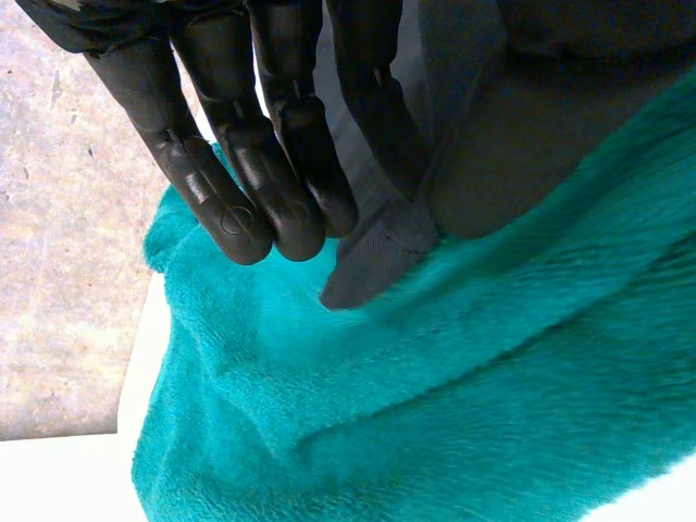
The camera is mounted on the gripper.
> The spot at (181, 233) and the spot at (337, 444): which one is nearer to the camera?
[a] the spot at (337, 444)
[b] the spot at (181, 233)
a
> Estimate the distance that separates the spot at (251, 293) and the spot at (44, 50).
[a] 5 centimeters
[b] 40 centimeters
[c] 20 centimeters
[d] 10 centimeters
b
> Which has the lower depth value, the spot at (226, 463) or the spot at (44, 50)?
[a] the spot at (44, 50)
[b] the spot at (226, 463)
b
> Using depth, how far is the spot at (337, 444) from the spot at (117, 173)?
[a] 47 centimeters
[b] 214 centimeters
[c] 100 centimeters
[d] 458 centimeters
a
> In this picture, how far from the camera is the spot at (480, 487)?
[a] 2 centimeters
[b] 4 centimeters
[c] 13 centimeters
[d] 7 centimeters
c
